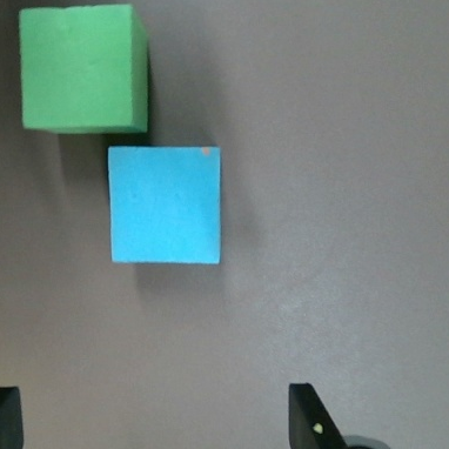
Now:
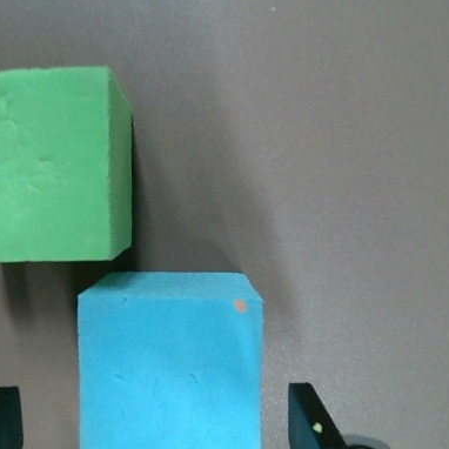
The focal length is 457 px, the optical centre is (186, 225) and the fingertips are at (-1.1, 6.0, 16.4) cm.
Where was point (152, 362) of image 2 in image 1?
[154, 188]
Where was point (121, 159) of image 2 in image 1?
[139, 67]
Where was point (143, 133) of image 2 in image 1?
[156, 54]
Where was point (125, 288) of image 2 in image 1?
[138, 146]
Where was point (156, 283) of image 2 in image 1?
[160, 148]
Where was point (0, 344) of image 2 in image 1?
[58, 198]
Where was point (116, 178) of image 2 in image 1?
[136, 75]
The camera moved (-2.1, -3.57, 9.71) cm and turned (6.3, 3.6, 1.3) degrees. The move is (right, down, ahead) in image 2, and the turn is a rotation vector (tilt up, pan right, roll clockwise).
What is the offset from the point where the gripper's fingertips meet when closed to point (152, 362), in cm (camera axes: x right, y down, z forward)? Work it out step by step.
Same point in image 1: (154, 188)
Lens distortion: small
Corrected for the turn = (154, 188) rotated by (-6.3, -3.6, -1.3) degrees = (125, 239)
Parallax in y = 239 - 362 = -123 px
Pixels from centre = 239 - 225 = 14 px
Depth = (focal length · move down - pixels from centre · move ahead) / parallax = (457 · (-3.57) - 14 · 9.71) / (-123) = (-1631.49 - 135.94) / (-123) = -1767.43 / (-123) = 14.4 cm
Right of the camera = (x - centre x) · depth / focal length = (152 - 186) · 14.4 / 457 = -1.1 cm
Down from the camera = (y - centre y) · depth / focal length = (362 - 225) · 14.4 / 457 = 4.3 cm
Offset = (right, down, depth) - fingertips = (-1.1, 4.3, 14.4) - (-1.1, 6.0, 16.4) = (0.0, -1.7, -2.0) cm
Would closing now pinch that exact spot? no
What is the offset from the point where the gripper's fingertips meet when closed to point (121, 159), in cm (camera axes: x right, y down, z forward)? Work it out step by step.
Same point in image 1: (139, 67)
Lens distortion: small
Corrected for the turn = (139, 67) rotated by (-6.3, -3.6, -1.3) degrees = (109, 122)
Parallax in y = 122 - 159 = -37 px
Pixels from centre = 122 - 225 = -103 px
Depth = (focal length · move down - pixels from centre · move ahead) / parallax = (457 · (-3.57) - (-103) · 9.71) / (-37) = (-1631.49 - (-1000.13)) / (-37) = -631.36 / (-37) = 17.1 cm
Right of the camera = (x - centre x) · depth / focal length = (121 - 186) · 17.1 / 457 = -2.4 cm
Down from the camera = (y - centre y) · depth / focal length = (159 - 225) · 17.1 / 457 = -2.5 cm
Offset = (right, down, depth) - fingertips = (-2.4, -2.5, 17.1) - (-1.1, 6.0, 16.4) = (-1.3, -8.5, 0.7) cm
Would closing now pinch that exact spot? no
